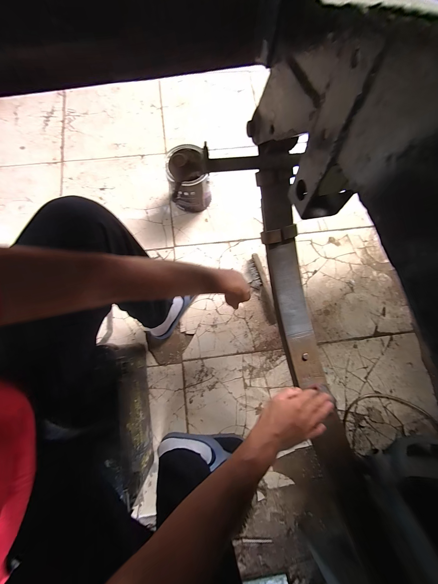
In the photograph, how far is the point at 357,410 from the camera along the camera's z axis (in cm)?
63.6

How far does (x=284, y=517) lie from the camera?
584 millimetres

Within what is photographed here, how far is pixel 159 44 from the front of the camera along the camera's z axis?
255mm

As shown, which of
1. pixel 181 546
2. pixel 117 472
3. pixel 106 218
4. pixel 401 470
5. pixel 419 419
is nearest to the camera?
pixel 181 546

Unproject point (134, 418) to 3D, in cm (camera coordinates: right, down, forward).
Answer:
(-20.8, 31.2, 51.0)

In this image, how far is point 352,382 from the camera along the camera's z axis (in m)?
0.653

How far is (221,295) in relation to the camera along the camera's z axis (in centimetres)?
71.7

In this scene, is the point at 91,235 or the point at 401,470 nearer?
the point at 91,235

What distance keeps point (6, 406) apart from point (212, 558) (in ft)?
0.968

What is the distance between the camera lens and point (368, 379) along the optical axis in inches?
25.64

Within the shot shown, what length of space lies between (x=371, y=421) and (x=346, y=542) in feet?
0.978

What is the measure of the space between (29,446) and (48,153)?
37.57 inches

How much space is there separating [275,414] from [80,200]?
1.529ft

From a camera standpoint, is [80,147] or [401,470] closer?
[401,470]

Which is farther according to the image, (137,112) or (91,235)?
(137,112)

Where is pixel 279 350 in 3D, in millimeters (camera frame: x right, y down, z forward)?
(199, 191, 683)

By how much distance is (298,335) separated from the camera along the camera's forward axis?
0.451m

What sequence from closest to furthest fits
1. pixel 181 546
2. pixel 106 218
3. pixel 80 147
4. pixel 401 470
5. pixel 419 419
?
pixel 181 546 → pixel 106 218 → pixel 401 470 → pixel 419 419 → pixel 80 147

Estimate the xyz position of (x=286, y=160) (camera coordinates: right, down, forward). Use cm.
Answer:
(12.1, -23.7, 37.2)

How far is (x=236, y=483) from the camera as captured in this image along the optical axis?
11.46 inches

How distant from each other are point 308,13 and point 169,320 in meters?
0.612

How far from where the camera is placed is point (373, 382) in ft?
2.125

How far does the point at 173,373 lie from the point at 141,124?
37.56 inches
